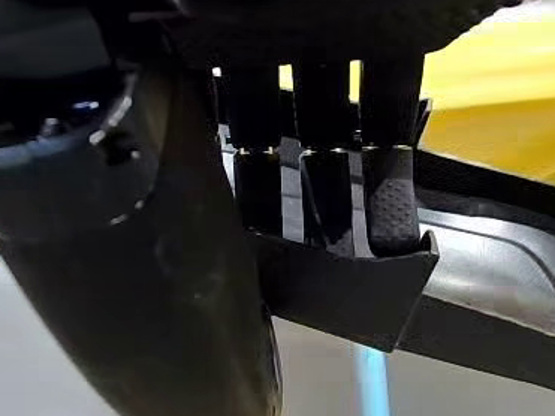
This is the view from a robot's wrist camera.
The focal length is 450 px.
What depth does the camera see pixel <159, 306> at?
6.8 centimeters
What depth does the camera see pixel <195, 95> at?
6.5 centimeters
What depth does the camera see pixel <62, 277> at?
6.2 centimeters
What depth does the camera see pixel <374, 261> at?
10.0 centimeters
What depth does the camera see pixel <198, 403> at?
8.6 centimeters
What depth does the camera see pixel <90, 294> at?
6.4 centimeters
